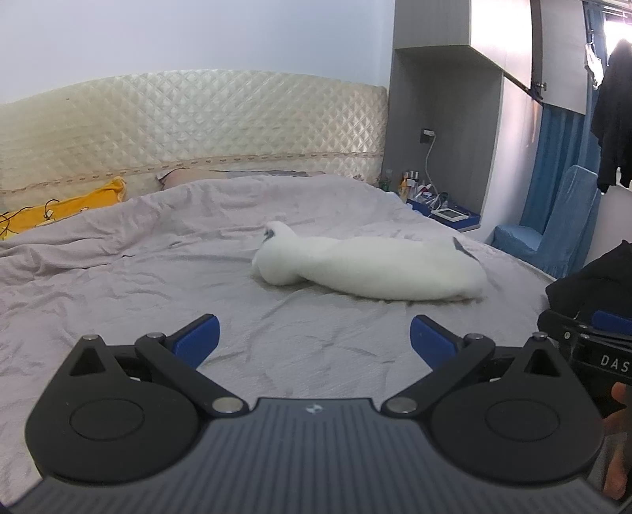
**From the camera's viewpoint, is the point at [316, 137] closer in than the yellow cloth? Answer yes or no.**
No.

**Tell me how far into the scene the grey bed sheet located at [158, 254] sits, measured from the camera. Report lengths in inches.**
27.3 inches.

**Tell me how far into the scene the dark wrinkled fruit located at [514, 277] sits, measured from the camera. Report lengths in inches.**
Not in frame.

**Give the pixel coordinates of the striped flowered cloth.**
No striped flowered cloth in this image.

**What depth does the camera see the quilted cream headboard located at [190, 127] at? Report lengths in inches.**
40.0 inches.

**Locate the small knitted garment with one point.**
No small knitted garment visible.

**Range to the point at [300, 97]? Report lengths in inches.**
46.4 inches.

